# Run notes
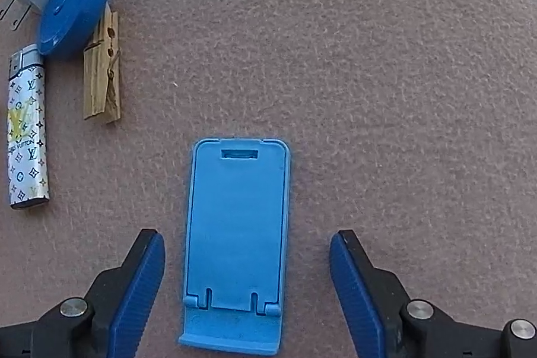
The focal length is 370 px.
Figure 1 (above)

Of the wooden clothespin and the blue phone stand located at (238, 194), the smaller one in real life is the wooden clothespin.
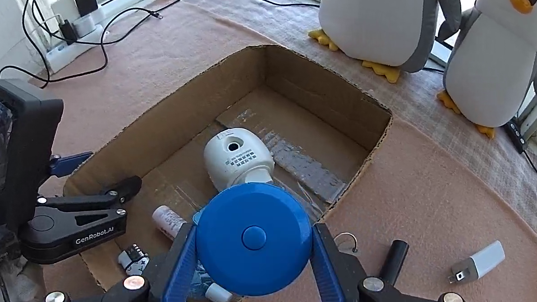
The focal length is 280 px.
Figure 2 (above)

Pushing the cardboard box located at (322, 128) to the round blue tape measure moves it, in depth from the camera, closer
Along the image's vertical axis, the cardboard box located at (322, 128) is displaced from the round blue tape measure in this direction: up.
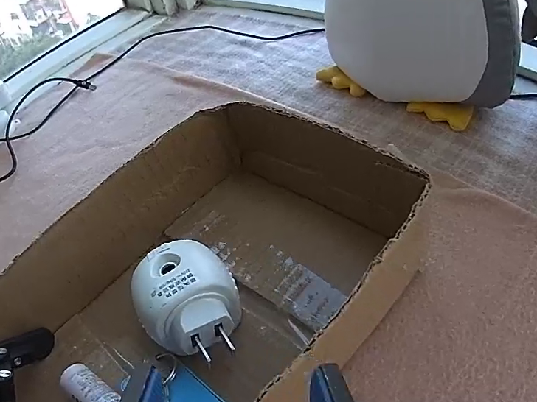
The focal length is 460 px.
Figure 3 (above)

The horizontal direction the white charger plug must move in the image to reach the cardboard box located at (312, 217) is right.
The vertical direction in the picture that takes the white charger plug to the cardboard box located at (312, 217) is up.
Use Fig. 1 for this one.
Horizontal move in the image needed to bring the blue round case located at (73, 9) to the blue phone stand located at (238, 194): right.
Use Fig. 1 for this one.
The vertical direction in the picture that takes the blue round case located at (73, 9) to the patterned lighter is down.
